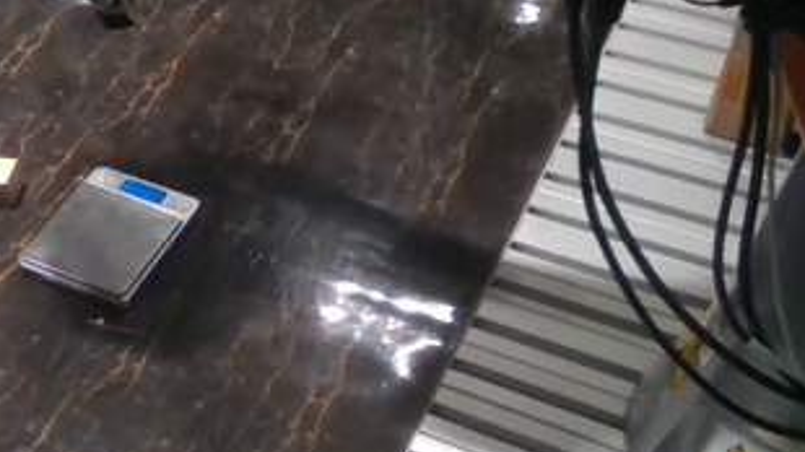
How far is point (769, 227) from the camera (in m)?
0.693
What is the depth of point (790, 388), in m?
0.676
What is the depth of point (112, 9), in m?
0.829
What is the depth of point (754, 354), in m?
0.688
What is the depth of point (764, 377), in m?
0.686
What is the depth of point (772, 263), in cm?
68.7
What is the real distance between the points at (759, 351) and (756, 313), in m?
0.022
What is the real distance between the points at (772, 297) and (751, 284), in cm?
1.5
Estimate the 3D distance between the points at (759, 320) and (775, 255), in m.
0.039
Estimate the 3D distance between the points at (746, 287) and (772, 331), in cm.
3.1
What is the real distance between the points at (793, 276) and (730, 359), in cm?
6.2
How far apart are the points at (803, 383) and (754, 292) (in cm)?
5.8
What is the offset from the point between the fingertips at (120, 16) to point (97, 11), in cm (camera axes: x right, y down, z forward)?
-1.3, 0.1, -2.4
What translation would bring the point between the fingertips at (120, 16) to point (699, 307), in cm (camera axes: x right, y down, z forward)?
37.1, 20.2, -11.9
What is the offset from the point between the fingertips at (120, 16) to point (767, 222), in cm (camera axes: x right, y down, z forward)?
39.6, 15.1, -15.8
